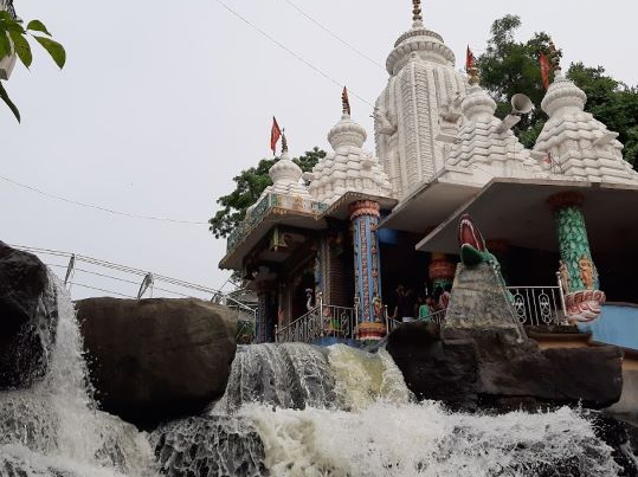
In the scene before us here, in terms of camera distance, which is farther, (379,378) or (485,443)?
(379,378)

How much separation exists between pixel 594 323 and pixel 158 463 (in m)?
7.82

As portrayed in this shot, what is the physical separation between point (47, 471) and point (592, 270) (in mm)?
11189

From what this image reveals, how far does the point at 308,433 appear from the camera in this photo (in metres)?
7.30

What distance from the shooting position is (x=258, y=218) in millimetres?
20165

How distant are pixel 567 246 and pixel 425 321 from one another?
5.53 meters

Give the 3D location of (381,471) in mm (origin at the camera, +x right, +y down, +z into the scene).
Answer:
(578, 2136, 6914)

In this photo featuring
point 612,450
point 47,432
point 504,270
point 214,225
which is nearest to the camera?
point 47,432

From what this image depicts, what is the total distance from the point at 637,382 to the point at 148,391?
8.05 m

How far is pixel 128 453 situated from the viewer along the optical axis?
7.03m

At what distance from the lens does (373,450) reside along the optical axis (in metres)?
7.08

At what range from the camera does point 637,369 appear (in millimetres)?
11972

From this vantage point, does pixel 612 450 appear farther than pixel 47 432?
Yes

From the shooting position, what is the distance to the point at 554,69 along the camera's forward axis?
1920 cm

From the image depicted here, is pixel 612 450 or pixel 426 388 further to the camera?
pixel 426 388

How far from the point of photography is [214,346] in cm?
786

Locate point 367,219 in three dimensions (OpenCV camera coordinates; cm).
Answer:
(121, -48, 1840)

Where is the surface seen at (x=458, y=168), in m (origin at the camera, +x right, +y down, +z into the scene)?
(3.28, -1.64, 17.23)

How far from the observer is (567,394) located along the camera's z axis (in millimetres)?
9643

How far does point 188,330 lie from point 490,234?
34.0 ft

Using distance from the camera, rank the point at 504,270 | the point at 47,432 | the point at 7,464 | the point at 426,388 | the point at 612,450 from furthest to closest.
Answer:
the point at 504,270, the point at 426,388, the point at 612,450, the point at 47,432, the point at 7,464

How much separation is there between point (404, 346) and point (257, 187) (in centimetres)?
1858

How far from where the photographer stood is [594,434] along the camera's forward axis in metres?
8.22
